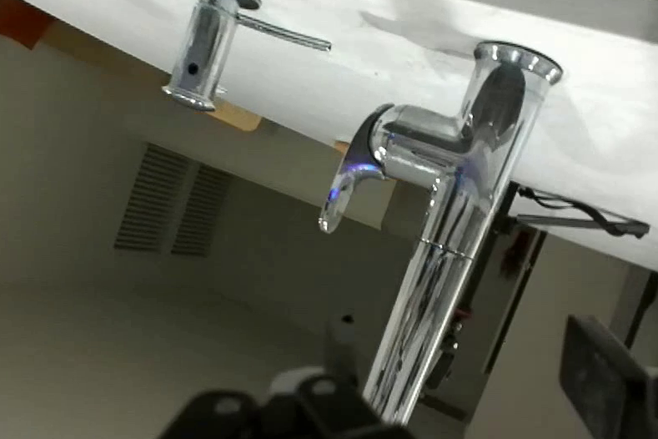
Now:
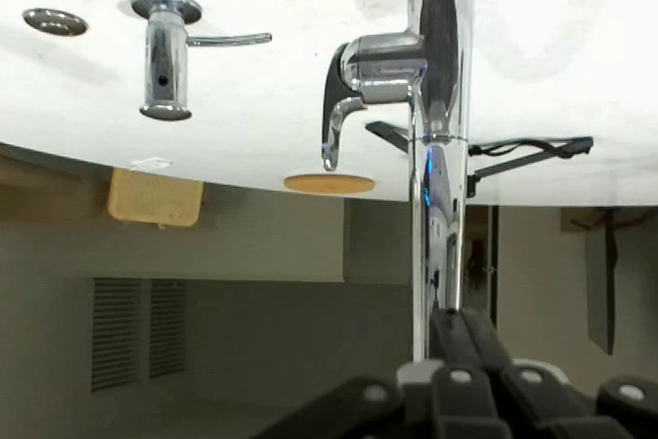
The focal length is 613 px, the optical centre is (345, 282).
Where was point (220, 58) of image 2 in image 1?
[279, 41]
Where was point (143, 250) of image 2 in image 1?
[201, 132]
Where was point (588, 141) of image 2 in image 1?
[644, 227]
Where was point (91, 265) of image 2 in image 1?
[149, 129]
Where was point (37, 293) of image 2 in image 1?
[90, 139]
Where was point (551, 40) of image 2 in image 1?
[625, 150]
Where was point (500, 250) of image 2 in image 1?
[543, 253]
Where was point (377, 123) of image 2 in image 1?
hidden
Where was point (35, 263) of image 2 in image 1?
[97, 109]
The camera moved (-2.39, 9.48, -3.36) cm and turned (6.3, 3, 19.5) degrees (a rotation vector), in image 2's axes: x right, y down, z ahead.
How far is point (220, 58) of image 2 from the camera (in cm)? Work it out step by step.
Same point in image 1: (279, 41)
Lens distortion: small
Corrected for the turn = (279, 41) rotated by (-6.3, -3, -19.5) degrees = (186, 152)
Shift in y = 152 − 58 = 94 px
Pixels from centre = 152 − 282 = -130 px
Depth = (focal length × move down − pixels from centre × move ahead) / shift = (613 × 9.48 − (-130) × (-3.36)) / 94 = (5811.24 − 436.8) / 94 = 5374.44 / 94 = 57.2 cm
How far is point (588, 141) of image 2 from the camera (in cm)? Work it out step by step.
Same point in image 1: (644, 227)
Lens distortion: small
Corrected for the turn = (644, 227) rotated by (-6.3, -3, -19.5) degrees = (580, 206)
Shift in y = 206 − 141 = 65 px
Pixels from centre = 206 − 282 = -76 px
Depth = (focal length × move down − pixels from centre × move ahead) / shift = (613 × 9.48 − (-76) × (-3.36)) / 65 = (5811.24 − 255.36) / 65 = 5555.88 / 65 = 85.5 cm
